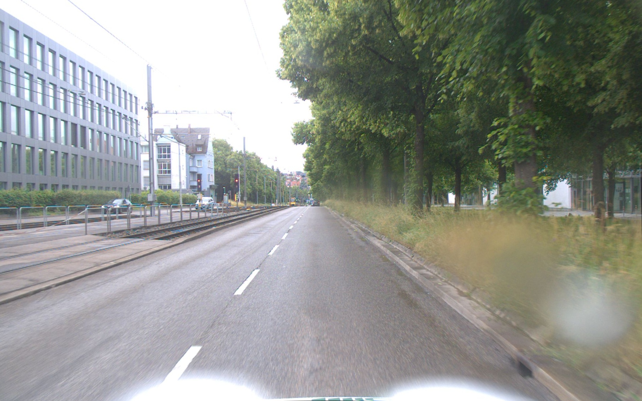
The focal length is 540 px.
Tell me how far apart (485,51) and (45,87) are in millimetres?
59764

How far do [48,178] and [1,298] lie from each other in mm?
56116

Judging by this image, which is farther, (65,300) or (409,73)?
(409,73)

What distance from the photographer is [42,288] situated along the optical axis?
8582mm

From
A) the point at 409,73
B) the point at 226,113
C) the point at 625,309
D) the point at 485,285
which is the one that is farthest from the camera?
the point at 226,113

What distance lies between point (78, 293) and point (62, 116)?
59.9m

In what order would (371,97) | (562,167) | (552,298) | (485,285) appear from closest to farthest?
1. (552,298)
2. (485,285)
3. (371,97)
4. (562,167)

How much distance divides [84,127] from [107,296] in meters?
65.6

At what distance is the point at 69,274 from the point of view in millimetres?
10216

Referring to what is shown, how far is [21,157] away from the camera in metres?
52.7

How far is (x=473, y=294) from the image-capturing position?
755 centimetres

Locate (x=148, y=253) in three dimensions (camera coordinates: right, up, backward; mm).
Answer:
(-4650, -1398, -14099)

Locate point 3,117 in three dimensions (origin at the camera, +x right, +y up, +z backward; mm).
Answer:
(-29966, 7081, -50195)

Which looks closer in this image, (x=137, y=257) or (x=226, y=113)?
(x=137, y=257)

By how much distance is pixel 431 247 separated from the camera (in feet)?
36.3

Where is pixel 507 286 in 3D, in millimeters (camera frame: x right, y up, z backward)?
(2120, -1000, -6323)

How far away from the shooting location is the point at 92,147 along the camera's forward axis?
2761 inches

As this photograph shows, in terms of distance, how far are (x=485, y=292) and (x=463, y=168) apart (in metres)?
34.7

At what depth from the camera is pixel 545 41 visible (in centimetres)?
719

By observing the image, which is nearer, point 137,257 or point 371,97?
point 137,257

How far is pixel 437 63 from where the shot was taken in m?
8.36

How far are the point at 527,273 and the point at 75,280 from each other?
7.77 metres

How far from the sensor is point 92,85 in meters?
70.1
